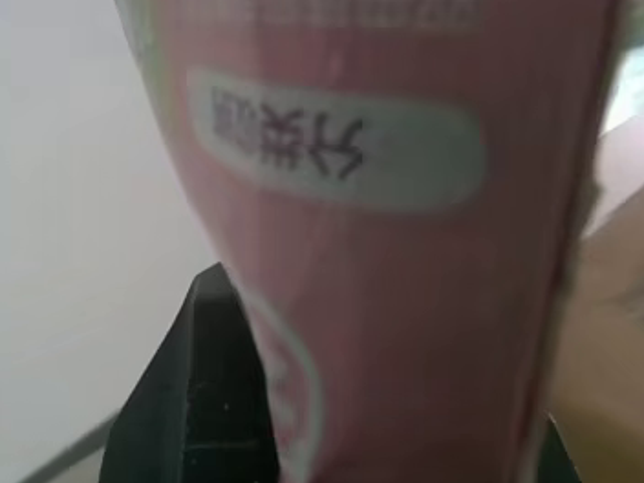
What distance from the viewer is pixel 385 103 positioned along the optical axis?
51mm

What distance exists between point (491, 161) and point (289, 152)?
1.5 cm

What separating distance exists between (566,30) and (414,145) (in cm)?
1.3

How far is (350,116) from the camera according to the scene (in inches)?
2.05

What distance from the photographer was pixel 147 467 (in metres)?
0.061

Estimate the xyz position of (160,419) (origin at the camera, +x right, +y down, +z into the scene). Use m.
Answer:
(-0.015, 0.016, 0.064)

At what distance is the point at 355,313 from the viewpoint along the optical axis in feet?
0.189

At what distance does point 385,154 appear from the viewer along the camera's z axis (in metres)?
0.053

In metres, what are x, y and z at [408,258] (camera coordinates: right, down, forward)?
(0.006, 0.001, 0.056)

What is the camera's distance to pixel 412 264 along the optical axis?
0.056 m

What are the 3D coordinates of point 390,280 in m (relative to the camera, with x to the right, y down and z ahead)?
(0.005, 0.003, 0.056)

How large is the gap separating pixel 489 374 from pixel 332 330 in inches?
0.51

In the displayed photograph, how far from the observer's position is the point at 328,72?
0.168 ft

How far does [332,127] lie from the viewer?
0.053 meters

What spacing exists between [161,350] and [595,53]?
0.045m

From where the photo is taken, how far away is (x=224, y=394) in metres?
0.065
